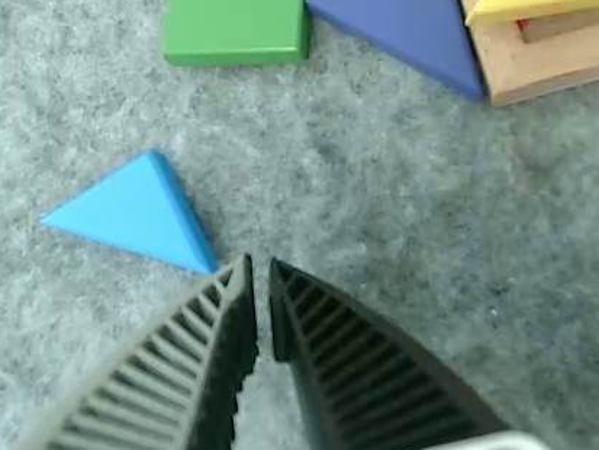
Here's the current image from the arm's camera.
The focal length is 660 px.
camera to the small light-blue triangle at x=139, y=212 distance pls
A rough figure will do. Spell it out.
Seventeen centimetres.
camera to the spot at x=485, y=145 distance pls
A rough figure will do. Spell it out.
Sixteen centimetres.
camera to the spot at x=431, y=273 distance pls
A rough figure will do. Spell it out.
Sixteen centimetres.
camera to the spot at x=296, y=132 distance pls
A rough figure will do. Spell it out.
Seventeen centimetres.
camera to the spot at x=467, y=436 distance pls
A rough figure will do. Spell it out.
Nine centimetres.
